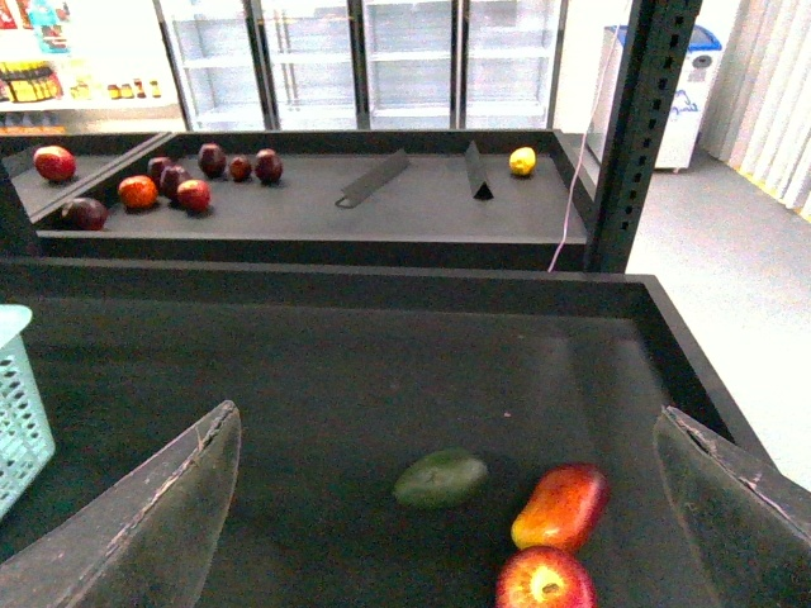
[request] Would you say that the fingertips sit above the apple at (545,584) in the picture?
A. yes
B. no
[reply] A. yes
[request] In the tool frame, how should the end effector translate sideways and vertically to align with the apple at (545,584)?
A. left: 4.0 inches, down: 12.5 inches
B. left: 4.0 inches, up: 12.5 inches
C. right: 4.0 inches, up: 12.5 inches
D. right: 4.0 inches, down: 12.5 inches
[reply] D. right: 4.0 inches, down: 12.5 inches
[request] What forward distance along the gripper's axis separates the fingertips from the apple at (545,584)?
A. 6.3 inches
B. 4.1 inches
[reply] A. 6.3 inches
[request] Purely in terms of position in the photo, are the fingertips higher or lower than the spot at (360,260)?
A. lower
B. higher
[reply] A. lower
